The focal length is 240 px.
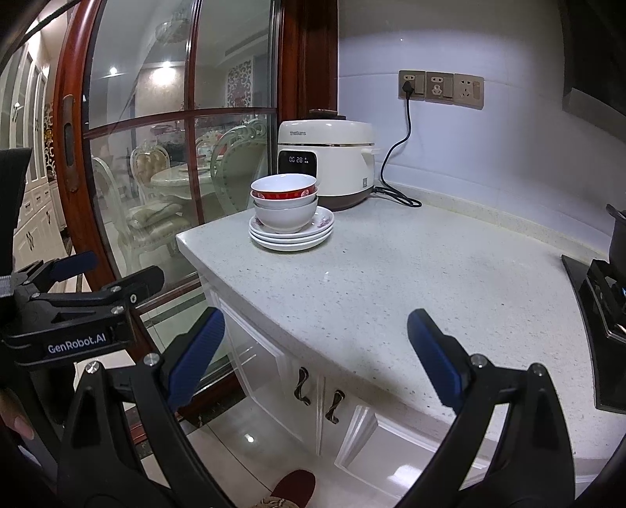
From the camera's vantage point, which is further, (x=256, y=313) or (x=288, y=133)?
(x=288, y=133)

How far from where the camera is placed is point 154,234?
53.9 cm

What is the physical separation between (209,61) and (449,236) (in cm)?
75.4

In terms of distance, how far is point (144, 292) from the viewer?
111 millimetres

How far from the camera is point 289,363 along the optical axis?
0.326 metres

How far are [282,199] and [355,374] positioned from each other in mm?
245

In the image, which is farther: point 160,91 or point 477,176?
point 477,176

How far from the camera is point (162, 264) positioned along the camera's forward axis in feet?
1.899

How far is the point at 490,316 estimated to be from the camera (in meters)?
0.238

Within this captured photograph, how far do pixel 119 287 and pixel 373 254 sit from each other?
35.0cm

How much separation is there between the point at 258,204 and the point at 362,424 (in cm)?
35.6

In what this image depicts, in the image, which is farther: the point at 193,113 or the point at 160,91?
the point at 193,113

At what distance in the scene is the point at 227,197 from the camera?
685mm

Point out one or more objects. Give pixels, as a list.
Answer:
- red slipper (291, 488)

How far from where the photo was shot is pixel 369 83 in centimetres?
61.1

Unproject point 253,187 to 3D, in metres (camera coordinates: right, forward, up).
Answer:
(-0.094, 0.354, 0.092)

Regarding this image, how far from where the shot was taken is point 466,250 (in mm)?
395

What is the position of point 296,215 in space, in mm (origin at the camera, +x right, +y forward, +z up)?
(-27, 350, 46)
